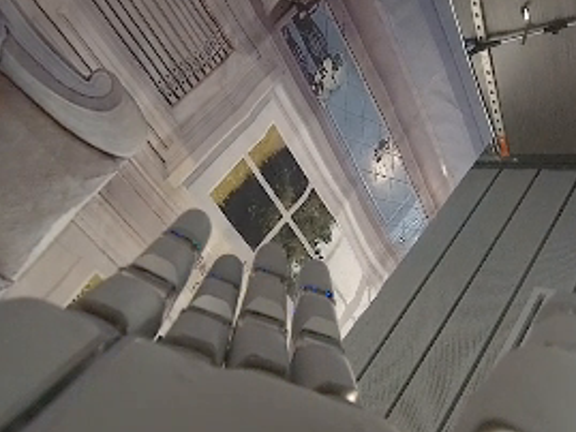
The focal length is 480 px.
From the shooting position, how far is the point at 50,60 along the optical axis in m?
0.648

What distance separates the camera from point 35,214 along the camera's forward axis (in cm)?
63.4

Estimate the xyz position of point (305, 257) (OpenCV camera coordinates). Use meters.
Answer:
(0.035, 0.072, 0.864)

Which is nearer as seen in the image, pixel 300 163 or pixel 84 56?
pixel 84 56

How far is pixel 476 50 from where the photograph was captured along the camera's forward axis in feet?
5.794

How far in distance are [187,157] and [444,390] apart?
102.4cm

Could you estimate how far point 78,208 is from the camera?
0.669m

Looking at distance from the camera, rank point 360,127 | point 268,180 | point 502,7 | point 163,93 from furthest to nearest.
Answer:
point 502,7 → point 360,127 → point 268,180 → point 163,93

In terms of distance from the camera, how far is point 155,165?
72.6 cm

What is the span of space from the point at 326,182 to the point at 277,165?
105mm

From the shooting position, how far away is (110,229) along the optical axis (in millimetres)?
696

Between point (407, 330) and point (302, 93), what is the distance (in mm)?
997

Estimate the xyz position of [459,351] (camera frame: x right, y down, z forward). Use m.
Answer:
(0.542, 0.396, 1.413)

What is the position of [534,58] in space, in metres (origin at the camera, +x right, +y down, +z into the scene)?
(0.877, -0.512, 1.640)

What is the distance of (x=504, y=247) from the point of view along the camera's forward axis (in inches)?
63.85

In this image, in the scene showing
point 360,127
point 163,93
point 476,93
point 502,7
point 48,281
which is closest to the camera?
point 48,281

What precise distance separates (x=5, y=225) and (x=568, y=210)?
1.651 meters

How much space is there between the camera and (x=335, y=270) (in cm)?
90.0

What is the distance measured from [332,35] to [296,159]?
0.214 metres

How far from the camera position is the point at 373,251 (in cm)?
94.9

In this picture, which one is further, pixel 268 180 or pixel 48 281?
pixel 268 180

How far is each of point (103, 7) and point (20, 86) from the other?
14.3cm

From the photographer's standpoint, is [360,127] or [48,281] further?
[360,127]
